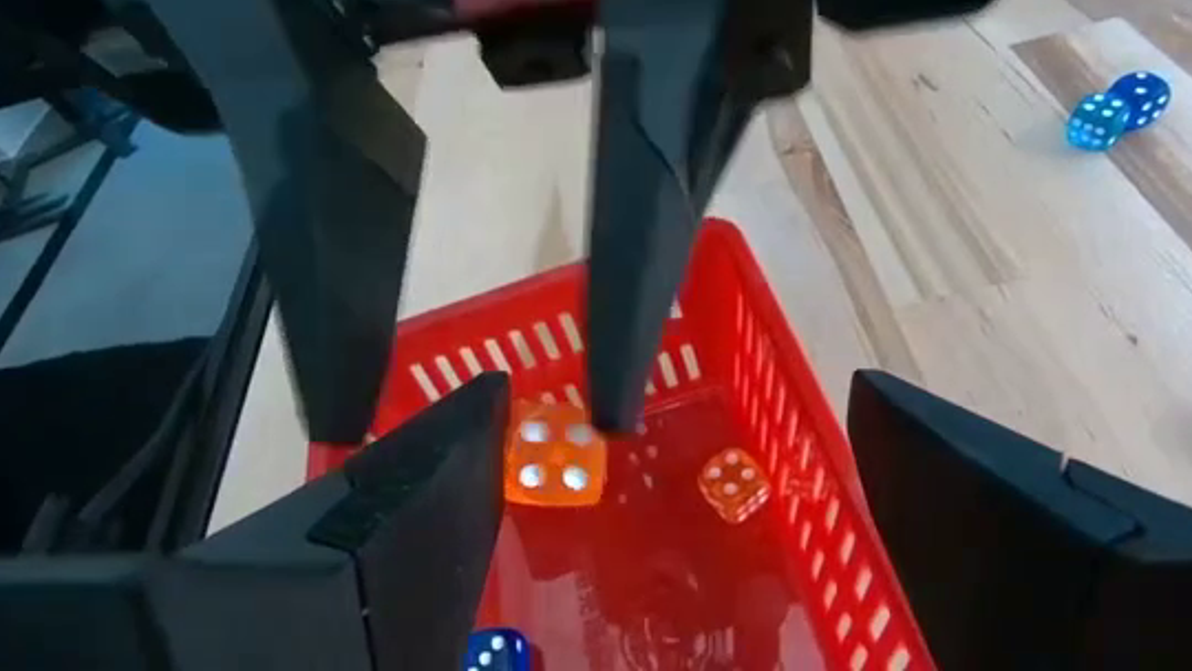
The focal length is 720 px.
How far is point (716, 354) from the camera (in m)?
0.204
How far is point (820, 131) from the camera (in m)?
0.284
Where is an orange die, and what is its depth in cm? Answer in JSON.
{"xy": [733, 484], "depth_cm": 18.5}
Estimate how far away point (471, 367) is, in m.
0.197
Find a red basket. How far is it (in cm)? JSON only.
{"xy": [632, 583], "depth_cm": 18.4}
